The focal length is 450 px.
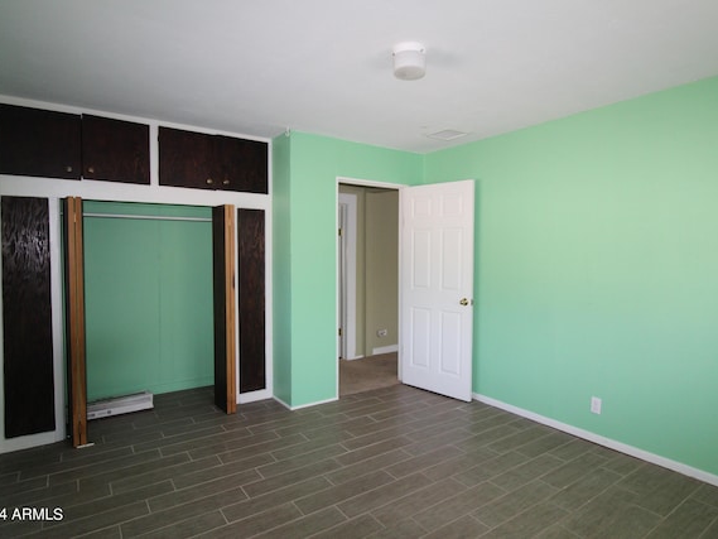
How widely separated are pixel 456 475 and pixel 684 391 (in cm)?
159

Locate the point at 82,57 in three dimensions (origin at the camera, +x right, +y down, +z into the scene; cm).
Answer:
(-154, -118, 258)

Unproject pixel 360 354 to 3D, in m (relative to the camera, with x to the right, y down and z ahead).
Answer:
(0.02, 1.15, 6.16)

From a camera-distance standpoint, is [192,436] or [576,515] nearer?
[576,515]

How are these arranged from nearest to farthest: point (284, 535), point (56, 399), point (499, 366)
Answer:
point (284, 535) < point (56, 399) < point (499, 366)

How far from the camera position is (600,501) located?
8.51 ft

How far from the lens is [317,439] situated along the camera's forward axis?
349 centimetres

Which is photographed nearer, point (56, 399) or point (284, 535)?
point (284, 535)

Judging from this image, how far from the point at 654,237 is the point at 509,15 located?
189cm

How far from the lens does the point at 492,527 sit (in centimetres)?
237

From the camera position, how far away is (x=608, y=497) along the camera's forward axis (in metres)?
2.63

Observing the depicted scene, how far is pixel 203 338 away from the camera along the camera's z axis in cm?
476

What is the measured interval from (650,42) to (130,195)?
12.0ft

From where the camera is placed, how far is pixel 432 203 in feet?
14.9

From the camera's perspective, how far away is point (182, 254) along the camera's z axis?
4.59m

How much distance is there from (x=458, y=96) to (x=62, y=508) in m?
3.49

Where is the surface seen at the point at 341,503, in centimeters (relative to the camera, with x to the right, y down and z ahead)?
(-10, 135, 262)

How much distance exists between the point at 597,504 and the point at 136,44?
3.60 meters

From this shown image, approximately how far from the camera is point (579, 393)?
348 cm

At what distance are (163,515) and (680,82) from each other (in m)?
4.02

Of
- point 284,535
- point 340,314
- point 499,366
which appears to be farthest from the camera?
point 340,314

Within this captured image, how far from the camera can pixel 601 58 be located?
2.45 metres

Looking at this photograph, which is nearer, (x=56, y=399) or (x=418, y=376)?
(x=56, y=399)
